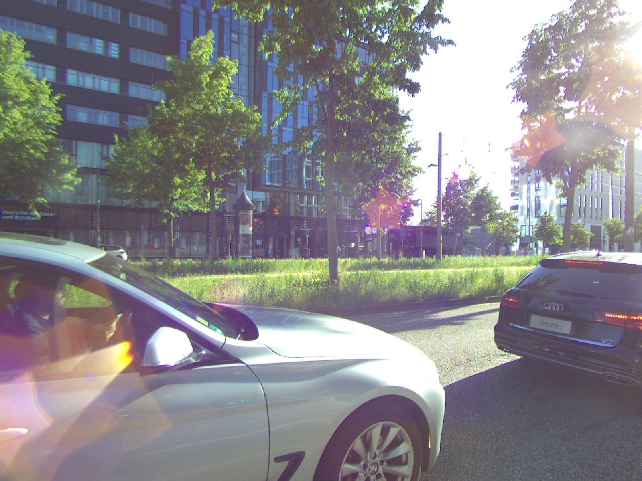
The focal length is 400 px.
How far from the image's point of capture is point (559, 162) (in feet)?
49.4

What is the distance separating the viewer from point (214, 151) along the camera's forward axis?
18.3 m

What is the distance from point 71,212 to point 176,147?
25958mm

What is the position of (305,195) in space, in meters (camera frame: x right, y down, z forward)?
(-2.09, -6.01, 55.40)

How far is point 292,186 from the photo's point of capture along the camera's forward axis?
154 ft

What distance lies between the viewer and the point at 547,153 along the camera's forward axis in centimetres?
1313

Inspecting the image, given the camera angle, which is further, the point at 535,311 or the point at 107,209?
the point at 107,209

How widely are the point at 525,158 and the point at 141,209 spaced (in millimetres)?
37002

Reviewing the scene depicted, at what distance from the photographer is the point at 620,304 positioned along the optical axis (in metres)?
3.67

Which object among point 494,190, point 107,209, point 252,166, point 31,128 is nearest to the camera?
point 252,166

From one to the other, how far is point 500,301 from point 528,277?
1.46 feet

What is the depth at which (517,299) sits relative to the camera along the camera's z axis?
4646mm

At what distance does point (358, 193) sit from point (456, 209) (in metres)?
22.1

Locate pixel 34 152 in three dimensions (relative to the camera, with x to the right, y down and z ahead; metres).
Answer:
(-19.50, -5.75, 27.20)

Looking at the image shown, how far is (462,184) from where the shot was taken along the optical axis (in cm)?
4317

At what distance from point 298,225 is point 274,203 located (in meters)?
6.42

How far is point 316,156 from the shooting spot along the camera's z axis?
870cm

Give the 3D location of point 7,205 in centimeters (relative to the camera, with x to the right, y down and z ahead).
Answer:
(-2824, -303, 3600)

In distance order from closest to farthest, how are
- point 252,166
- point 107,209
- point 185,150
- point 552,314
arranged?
point 552,314, point 185,150, point 252,166, point 107,209

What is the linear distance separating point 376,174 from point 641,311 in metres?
19.6

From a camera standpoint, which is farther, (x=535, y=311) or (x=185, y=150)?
(x=185, y=150)

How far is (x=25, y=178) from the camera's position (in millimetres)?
23974

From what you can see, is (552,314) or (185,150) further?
(185,150)
